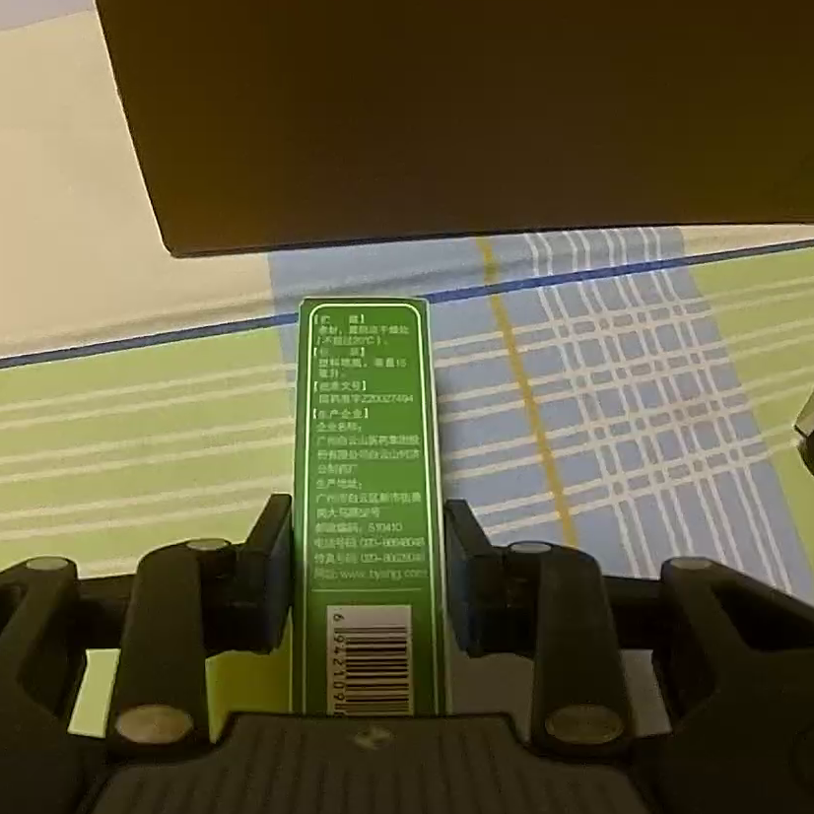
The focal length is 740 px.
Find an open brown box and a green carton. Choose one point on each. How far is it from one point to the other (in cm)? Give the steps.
Open brown box: at (587, 104), depth ≈ 19.1 cm
Green carton: at (371, 459), depth ≈ 14.6 cm
Difference across the image ≈ 10.7 cm
Depth difference = 19.1 - 14.6 = 4.5 cm
Straight-line distance = √(difference across the image² + depth difference²) = √(10.7² + 4.5²) = 11.6 cm
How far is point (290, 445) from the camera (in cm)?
20.8
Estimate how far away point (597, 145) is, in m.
0.208
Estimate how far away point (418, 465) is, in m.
0.145
